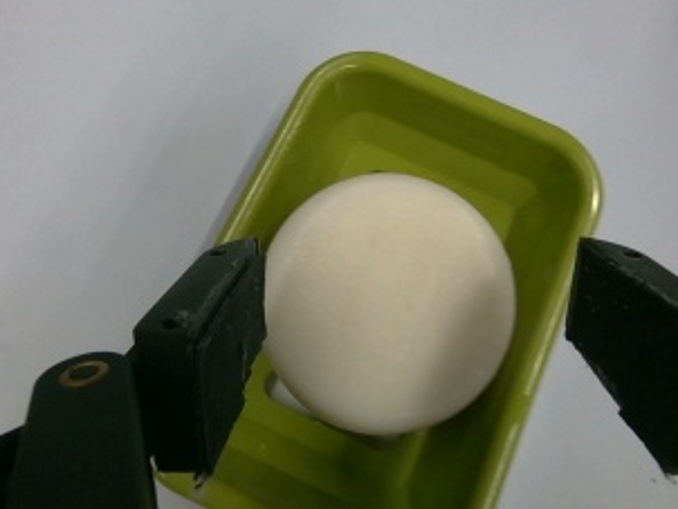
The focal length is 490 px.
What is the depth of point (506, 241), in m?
0.16
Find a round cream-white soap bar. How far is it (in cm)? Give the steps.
Pixel: (389, 279)
Endpoints: (389, 173), (389, 433)
Apparent size = 433 - 173 = 260 px
Physical size ≈ 6.3 cm
Depth = focal length × physical size / apparent size = 490 × 6.3 / 260 = 11.9 cm
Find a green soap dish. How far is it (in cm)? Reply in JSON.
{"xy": [380, 117], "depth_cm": 16.3}
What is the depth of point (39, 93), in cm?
17.8
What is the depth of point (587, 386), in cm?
16.1
